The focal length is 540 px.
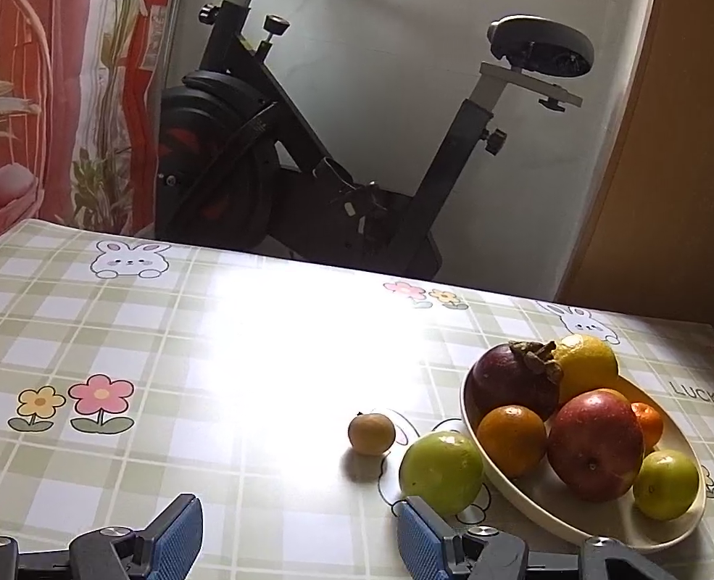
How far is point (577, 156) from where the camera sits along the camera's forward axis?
1299 millimetres

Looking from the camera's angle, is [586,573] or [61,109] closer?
[586,573]

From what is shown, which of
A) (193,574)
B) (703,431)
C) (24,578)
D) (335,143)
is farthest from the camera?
(335,143)

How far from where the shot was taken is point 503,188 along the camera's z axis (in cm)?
138.8

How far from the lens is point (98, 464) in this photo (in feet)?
0.840

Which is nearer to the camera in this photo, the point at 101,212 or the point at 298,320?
the point at 298,320

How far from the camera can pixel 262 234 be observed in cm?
127.0

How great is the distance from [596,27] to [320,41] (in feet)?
2.312

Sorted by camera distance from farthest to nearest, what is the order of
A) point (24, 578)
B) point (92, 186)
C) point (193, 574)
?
1. point (92, 186)
2. point (193, 574)
3. point (24, 578)

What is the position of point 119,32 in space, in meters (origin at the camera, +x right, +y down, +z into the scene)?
(-0.405, -0.482, 0.835)

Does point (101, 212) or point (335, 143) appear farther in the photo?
point (335, 143)

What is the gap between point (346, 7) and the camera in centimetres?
127.5

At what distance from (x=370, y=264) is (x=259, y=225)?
0.280 metres

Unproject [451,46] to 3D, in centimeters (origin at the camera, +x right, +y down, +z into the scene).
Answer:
(24.3, -60.8, 124.2)

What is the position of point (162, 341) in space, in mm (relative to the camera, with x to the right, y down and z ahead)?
(-137, 34, 366)

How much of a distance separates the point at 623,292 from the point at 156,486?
676 millimetres

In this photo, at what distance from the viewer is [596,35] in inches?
44.70

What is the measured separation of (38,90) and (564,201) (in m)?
1.214

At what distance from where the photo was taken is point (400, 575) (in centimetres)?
24.0

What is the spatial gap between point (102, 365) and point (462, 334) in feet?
0.961

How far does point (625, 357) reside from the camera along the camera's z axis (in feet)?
1.652

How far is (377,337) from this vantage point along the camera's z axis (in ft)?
1.412

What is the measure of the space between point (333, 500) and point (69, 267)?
12.48 inches
